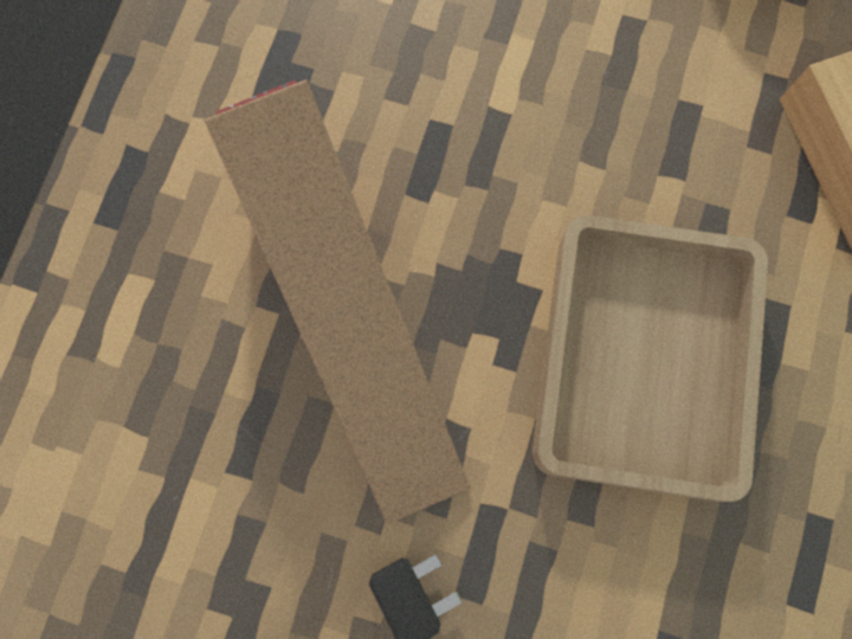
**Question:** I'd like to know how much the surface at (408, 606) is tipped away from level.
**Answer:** 0°

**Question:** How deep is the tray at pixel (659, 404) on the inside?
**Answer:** 2.0 centimetres

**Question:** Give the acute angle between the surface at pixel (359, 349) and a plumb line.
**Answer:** 59°

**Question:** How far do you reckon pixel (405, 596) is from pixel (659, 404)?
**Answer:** 17.7 centimetres

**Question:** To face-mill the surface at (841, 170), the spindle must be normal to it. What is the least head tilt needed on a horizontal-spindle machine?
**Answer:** 0°

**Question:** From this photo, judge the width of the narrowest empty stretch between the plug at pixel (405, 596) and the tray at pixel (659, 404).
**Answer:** 7.4 centimetres

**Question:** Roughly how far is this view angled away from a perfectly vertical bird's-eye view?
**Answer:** 12°

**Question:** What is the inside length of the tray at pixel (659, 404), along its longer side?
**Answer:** 13.3 centimetres

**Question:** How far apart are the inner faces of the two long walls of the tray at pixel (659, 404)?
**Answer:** 10.0 centimetres

